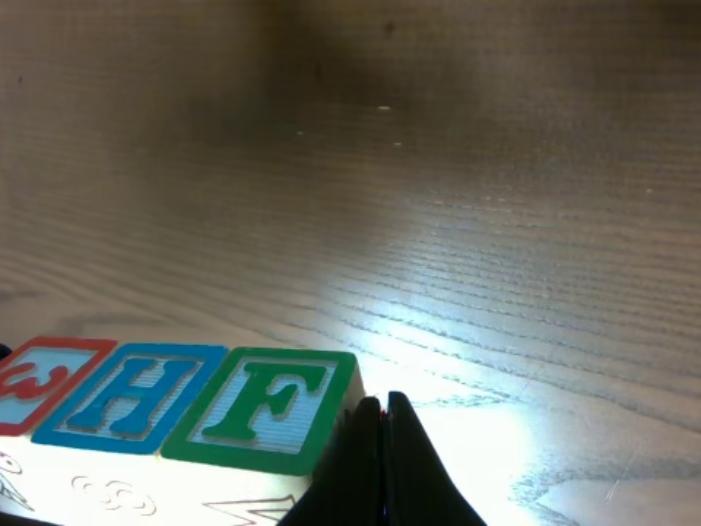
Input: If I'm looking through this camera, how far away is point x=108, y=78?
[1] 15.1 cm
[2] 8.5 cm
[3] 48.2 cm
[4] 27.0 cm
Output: 4
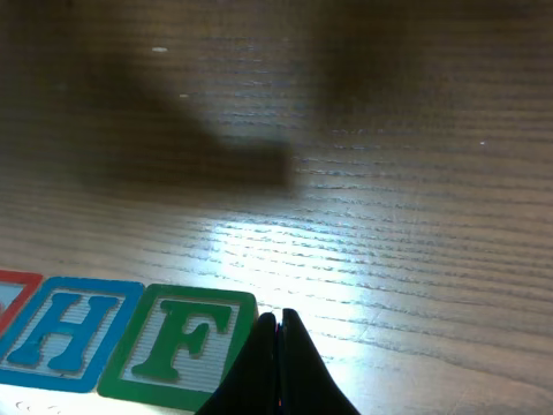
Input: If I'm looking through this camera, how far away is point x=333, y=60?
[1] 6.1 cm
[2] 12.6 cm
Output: 2
